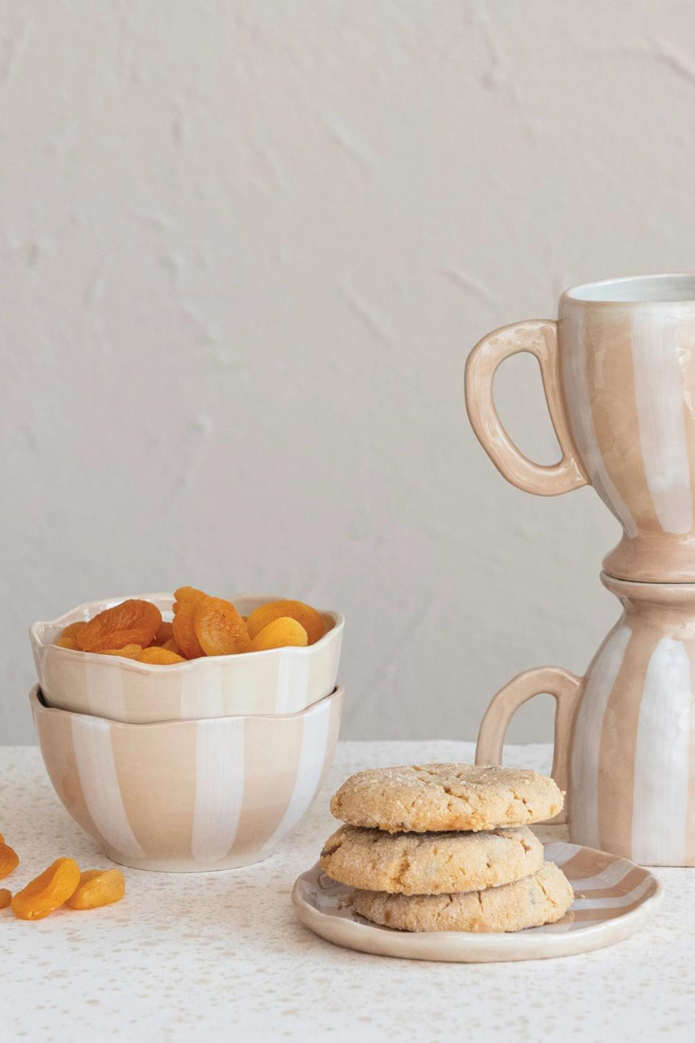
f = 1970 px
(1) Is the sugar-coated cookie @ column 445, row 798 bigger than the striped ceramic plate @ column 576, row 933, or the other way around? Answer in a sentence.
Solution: Setting the sugar-coated cookie @ column 445, row 798 against the striped ceramic plate @ column 576, row 933, the bigger one is the striped ceramic plate.
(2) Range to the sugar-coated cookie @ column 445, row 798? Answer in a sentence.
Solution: The distance between the camera and the sugar-coated cookie @ column 445, row 798 comes out to 72.6 centimetres.
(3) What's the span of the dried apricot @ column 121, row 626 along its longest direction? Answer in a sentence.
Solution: From one end to the other, the dried apricot @ column 121, row 626 is roughly 3.7 centimetres.
